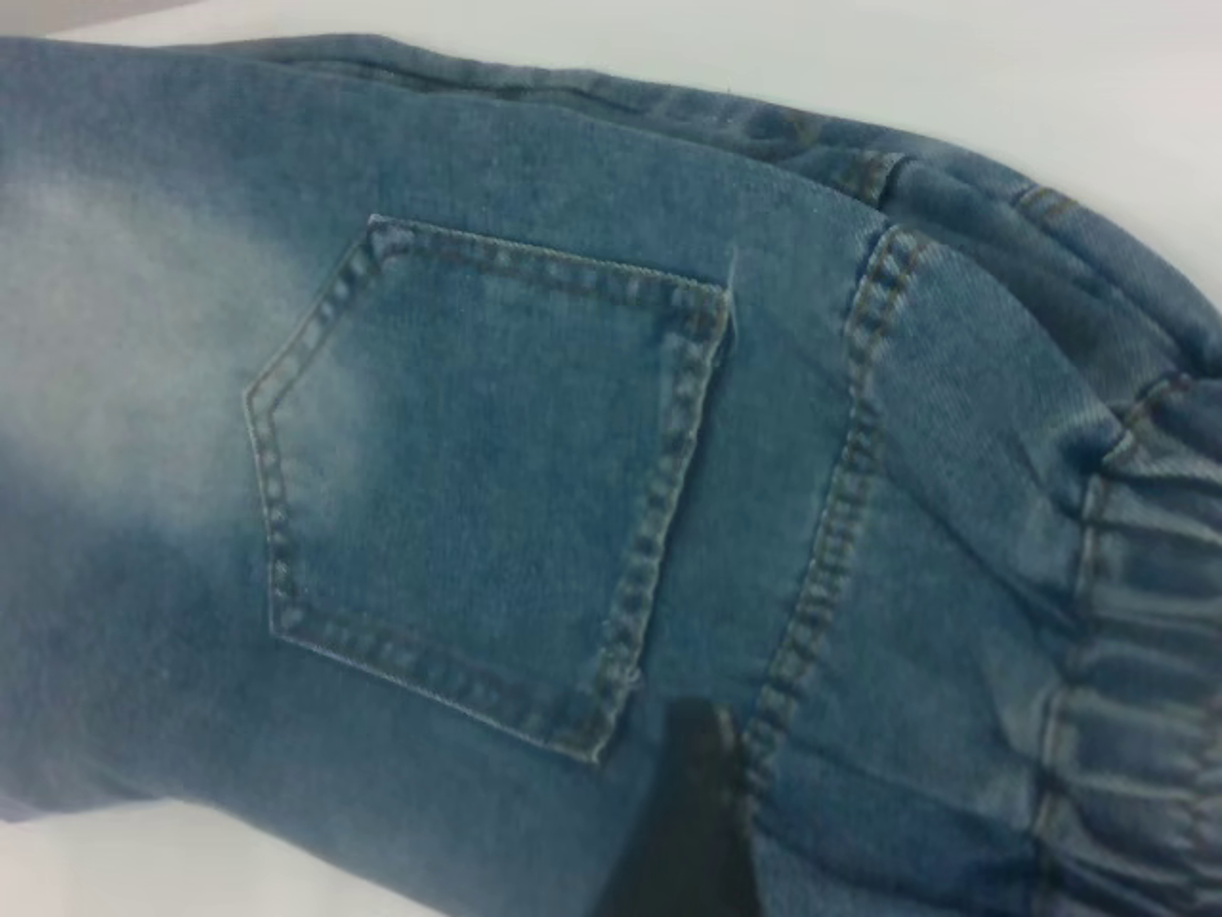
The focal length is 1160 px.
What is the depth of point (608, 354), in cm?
29.3
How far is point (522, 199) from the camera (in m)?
0.323
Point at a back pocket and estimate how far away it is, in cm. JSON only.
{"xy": [472, 419], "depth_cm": 30.9}
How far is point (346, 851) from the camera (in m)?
0.286
